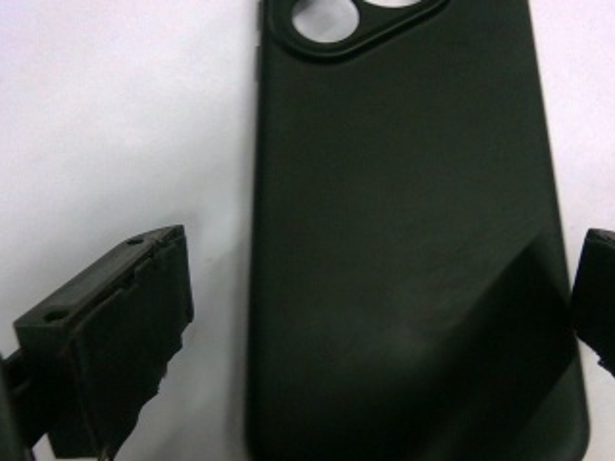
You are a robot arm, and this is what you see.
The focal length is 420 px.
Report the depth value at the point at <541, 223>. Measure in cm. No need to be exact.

Roughly 10 cm from the viewpoint.

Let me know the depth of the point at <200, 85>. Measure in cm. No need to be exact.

The depth is 12 cm.

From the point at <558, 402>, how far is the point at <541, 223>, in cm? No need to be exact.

Around 4 cm.

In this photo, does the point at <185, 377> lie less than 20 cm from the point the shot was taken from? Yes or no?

yes

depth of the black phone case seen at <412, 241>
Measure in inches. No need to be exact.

4 in, roughly.

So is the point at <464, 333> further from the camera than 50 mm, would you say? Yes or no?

yes

